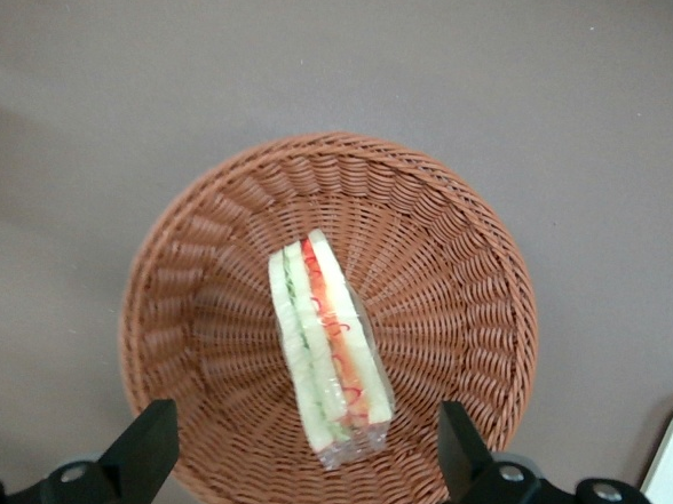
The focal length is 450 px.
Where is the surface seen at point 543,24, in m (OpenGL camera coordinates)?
(0.165, 0.182, -0.356)

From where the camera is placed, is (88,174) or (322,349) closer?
(322,349)

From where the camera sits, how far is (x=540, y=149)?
0.359 meters

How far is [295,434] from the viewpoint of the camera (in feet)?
1.150

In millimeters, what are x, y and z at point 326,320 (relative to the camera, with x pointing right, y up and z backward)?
(-6, -42, -273)

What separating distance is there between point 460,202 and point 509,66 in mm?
141

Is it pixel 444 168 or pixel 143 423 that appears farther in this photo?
pixel 444 168

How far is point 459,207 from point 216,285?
0.628 feet

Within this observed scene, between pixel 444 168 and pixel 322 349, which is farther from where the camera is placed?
pixel 444 168

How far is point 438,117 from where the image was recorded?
1.174 ft

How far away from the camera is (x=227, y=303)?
1.141 ft

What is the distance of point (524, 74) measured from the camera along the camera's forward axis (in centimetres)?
35.7

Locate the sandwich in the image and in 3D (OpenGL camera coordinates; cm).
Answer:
[330, 353], at (-0.4, -6.0, -25.8)

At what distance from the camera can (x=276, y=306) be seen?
0.296 m

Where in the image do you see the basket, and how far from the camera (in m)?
(204, 239), 0.330 m

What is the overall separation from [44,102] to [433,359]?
1.206ft

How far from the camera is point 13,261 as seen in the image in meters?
0.358

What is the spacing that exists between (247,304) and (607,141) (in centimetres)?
31.9

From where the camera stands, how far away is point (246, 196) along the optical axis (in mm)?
323
